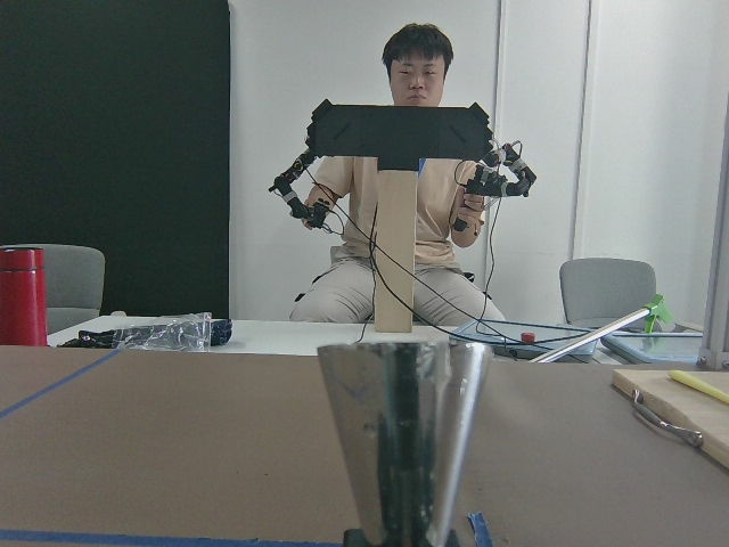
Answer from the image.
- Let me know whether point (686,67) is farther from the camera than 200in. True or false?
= False.
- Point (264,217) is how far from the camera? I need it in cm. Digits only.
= 253.7
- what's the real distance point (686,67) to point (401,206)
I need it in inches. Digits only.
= 82.1
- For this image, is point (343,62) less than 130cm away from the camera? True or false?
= False.
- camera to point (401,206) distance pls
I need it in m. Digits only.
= 1.277
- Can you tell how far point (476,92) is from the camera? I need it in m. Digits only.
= 2.512
